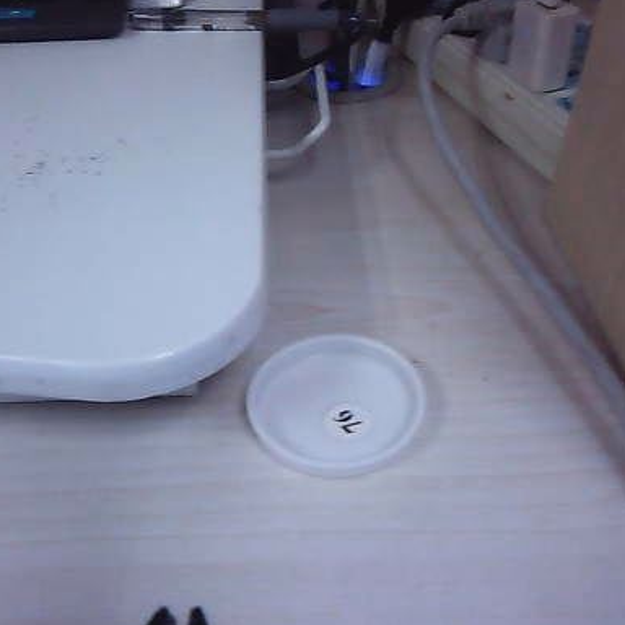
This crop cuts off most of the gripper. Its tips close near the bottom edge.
How far back from the lens is the small white lid at (x=336, y=401), in cm?

About 29.1 cm.

can u tell if the small white lid at (x=336, y=401) is left or right of gripper

That's right.

